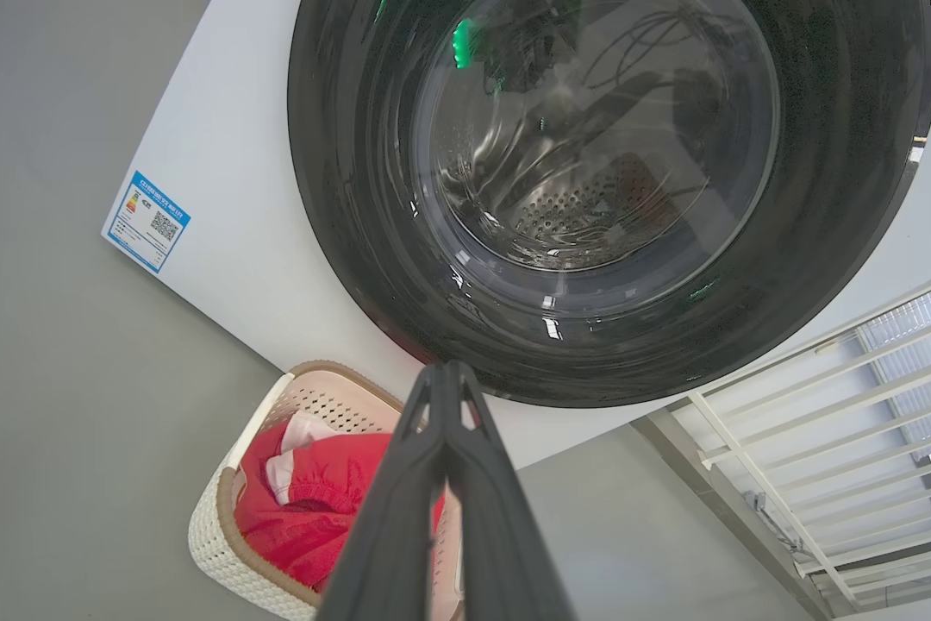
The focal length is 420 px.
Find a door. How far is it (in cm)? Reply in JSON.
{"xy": [356, 242], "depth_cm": 37.8}
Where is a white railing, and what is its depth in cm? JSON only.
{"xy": [881, 388], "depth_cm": 126.0}
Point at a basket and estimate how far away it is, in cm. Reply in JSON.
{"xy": [221, 540], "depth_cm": 30.7}
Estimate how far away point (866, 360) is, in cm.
121.6
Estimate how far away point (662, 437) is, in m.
1.467
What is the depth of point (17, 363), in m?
0.368
